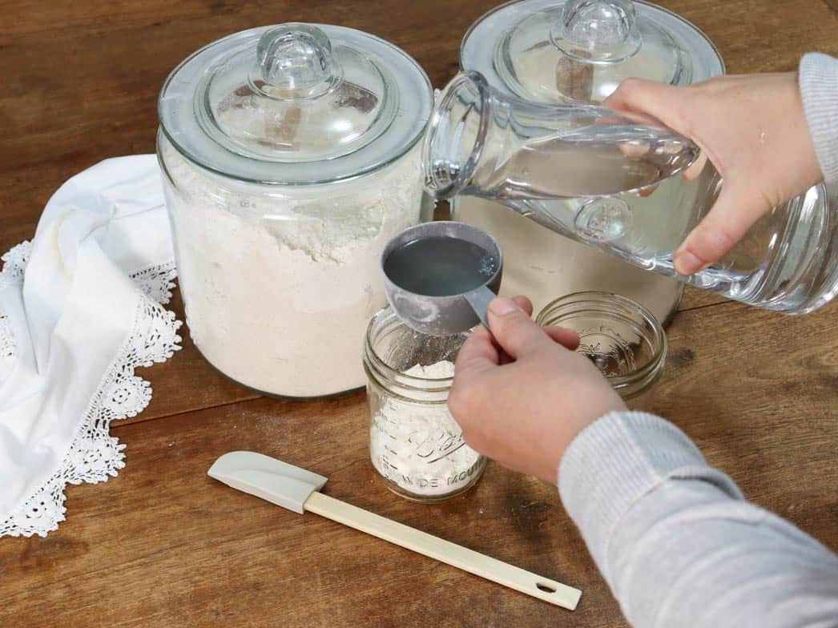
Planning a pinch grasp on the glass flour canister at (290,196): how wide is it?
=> 18.0 cm.
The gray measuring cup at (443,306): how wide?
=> 7.5 cm.
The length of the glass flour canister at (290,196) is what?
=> 25.3 cm.
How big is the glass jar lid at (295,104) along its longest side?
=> 18.3 cm.
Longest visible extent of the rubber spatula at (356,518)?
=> 26.1 cm.
